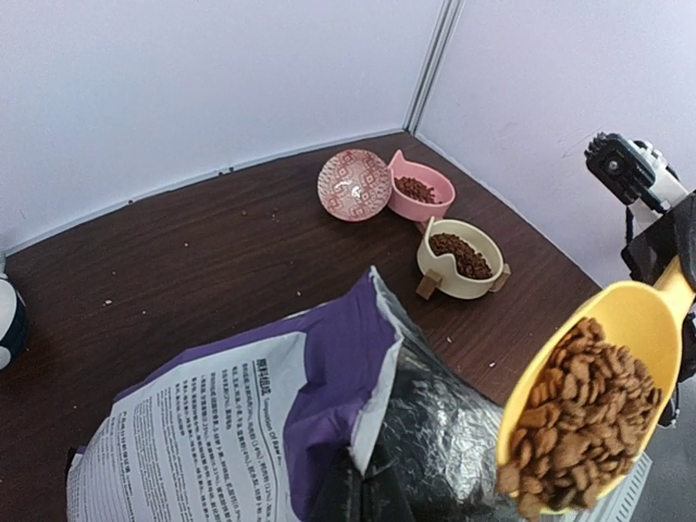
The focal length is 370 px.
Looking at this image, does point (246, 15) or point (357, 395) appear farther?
point (246, 15)

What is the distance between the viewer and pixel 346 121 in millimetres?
759

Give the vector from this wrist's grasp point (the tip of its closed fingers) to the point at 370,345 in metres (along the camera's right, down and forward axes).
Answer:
(0.003, -0.028, 0.030)

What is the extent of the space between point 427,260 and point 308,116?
39.5 centimetres

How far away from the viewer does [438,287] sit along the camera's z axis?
1.646ft

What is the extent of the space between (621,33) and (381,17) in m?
0.471

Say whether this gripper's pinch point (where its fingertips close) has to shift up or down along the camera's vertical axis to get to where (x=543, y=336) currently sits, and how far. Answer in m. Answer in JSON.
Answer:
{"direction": "down", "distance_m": 0.047}

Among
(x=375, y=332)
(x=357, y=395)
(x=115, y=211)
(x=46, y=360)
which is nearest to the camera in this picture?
(x=357, y=395)

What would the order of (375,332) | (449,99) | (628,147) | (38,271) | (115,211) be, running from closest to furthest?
(375,332) → (628,147) → (38,271) → (115,211) → (449,99)

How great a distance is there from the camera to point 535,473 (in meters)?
0.086

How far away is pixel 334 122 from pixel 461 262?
429 mm

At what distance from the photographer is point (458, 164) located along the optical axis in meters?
0.871

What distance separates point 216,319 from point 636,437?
0.418 m

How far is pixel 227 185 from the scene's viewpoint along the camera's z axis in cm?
58.4

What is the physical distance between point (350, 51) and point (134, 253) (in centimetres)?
53.7

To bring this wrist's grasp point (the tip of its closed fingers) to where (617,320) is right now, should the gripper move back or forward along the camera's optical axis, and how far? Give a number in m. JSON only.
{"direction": "forward", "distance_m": 0.046}

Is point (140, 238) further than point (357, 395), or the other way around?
point (140, 238)

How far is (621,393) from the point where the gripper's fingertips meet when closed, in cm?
9.0

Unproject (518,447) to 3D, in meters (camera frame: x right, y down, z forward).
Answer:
(0.047, 0.052, 0.092)

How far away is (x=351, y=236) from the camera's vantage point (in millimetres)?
561

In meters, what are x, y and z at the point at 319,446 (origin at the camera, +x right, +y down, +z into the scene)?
(-0.010, 0.044, 0.086)

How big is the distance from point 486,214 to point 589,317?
0.606 metres

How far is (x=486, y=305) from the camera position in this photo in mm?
527

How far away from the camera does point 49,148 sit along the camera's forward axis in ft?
1.215

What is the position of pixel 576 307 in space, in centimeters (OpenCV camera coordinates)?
(39.5, 6.3, 57.7)

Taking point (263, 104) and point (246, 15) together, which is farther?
point (263, 104)

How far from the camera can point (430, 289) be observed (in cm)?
48.9
